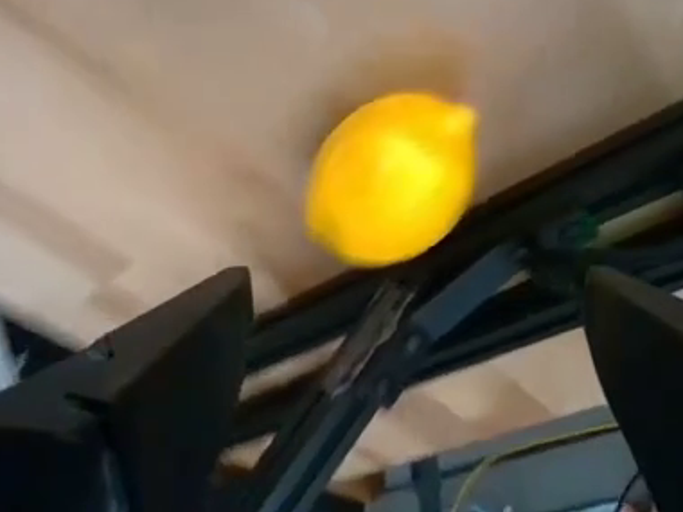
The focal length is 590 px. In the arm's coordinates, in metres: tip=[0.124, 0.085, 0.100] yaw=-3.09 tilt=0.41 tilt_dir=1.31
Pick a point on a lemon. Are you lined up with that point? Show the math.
Lemon: at (392, 178)
Where the gripper would land: (449, 40)
Offset right in the image ≈ -0.012 m
Offset up in the image ≈ -0.023 m
Image right, in the arm's axes = (cos(yaw), sin(yaw)) = (cos(-3.09), sin(-3.09)) = (-0.999, -0.052)
Image up, in the arm's axes = (-sin(yaw), cos(yaw)) = (0.052, -0.999)
Move = offset right × image right + offset up × image up = -0.012 × (-0.999, -0.052) + (-0.023) × (0.052, -0.999) = (0.011, 0.024) m
Goal = tip + move = (0.124, 0.085) + (0.011, 0.024) = (0.135, 0.109) m
Distance to move = √(0.011² + 0.024²) = 0.026 m
Lined up (within 0.02 m)? 0.026 ≥ 0.02, so no
